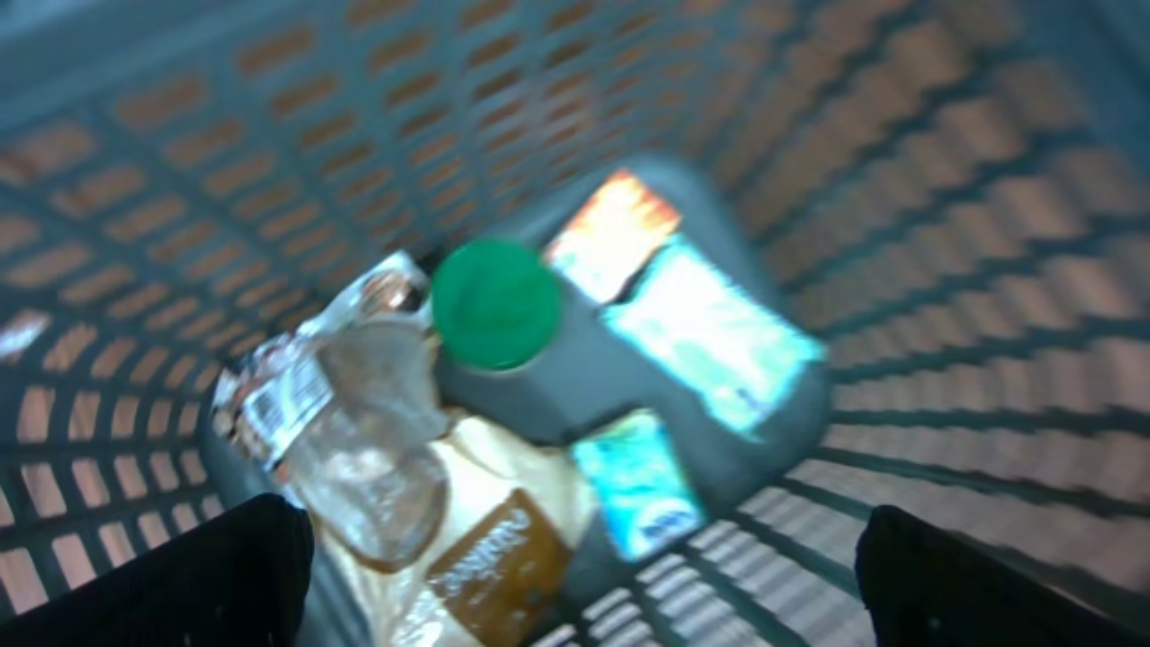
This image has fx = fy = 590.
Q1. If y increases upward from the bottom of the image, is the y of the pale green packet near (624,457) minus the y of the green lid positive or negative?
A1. negative

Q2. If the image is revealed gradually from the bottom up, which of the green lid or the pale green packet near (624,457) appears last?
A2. the green lid

